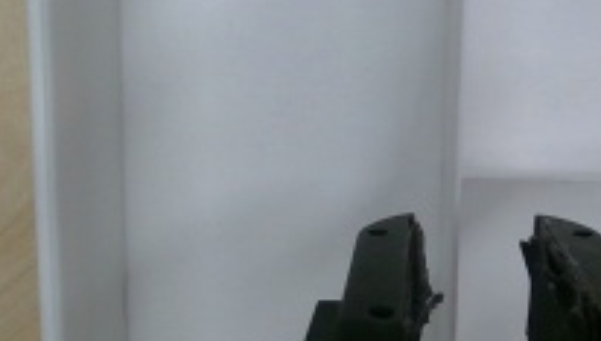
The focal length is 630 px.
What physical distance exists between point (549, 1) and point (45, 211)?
0.367 ft

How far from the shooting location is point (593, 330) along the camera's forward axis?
2.77 inches

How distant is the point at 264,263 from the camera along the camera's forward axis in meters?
0.148

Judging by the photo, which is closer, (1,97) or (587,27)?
(587,27)

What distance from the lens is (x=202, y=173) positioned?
150mm

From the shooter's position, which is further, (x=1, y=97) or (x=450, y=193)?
(x=1, y=97)

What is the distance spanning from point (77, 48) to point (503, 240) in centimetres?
9.7

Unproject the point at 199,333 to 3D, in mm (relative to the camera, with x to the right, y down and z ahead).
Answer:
(-23, 38, 150)

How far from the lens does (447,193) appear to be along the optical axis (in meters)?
0.135

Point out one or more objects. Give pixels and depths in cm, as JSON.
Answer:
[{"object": "tray", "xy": [272, 109], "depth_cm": 14.7}]

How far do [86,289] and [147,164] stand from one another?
1.22 inches

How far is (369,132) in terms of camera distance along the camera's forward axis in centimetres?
14.4

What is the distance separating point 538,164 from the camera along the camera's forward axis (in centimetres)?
13.8

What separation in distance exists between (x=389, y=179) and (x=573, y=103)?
0.148 ft

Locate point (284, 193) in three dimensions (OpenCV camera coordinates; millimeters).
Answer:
(-3, 5, 147)

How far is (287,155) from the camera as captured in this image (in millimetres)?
147

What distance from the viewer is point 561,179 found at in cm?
13.5
